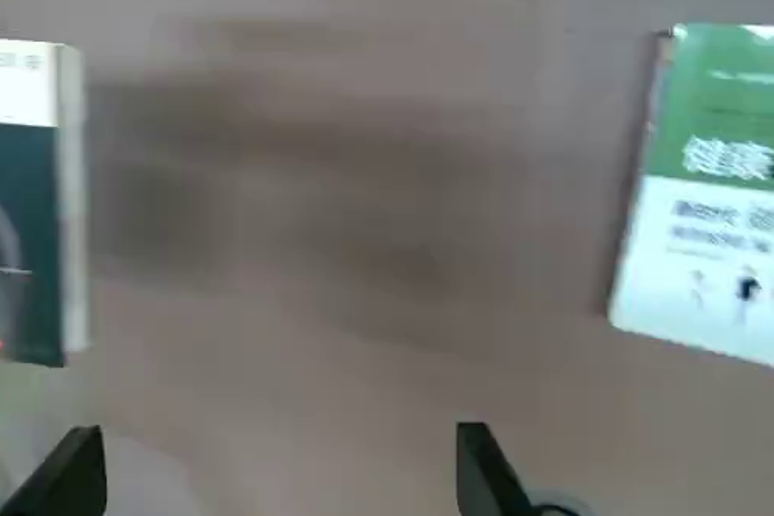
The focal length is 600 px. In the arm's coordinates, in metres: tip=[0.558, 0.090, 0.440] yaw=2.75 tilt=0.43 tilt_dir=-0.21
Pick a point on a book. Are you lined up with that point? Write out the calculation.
Book: at (712, 272)
Spot straight below the gripper: (507, 192)
Error right in the image ≈ 0.159 m
Error up in the image ≈ -0.048 m
Image right, in the arm's axes = (cos(yaw), sin(yaw)) = (cos(2.75), sin(2.75)) = (-0.924, 0.382)
Image up, in the arm's axes = (-sin(yaw), cos(yaw)) = (-0.382, -0.924)
Move = error right * image right + error up * image up = 0.159 * (-0.924, 0.382) + (-0.048) * (-0.382, -0.924) = (-0.129, 0.105) m
Goal = tip + move = (0.558, 0.090) + (-0.129, 0.105) = (0.429, 0.195) m
Distance to move = sqrt((-0.129)^2 + 0.105^2) = 0.166 m
Lined up (within 0.02 m)? 0.166 >= 0.02, so no
